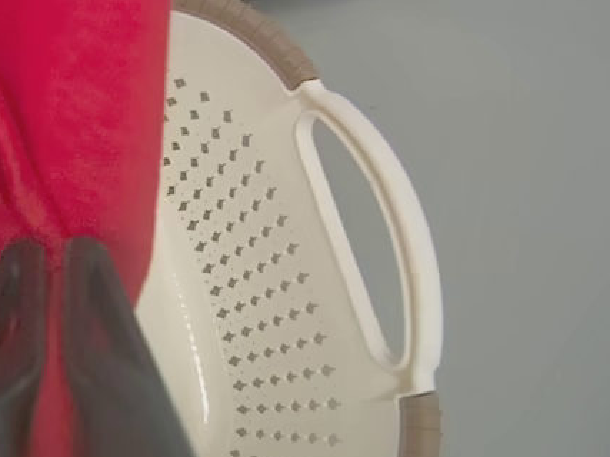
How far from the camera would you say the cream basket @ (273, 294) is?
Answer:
around 329 mm
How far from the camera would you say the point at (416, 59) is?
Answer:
around 497 mm
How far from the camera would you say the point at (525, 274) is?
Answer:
around 477 mm
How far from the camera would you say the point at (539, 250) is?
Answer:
around 485 mm
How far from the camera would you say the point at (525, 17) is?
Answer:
around 535 mm
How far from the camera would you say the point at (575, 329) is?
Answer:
around 478 mm
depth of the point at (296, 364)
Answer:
around 322 mm
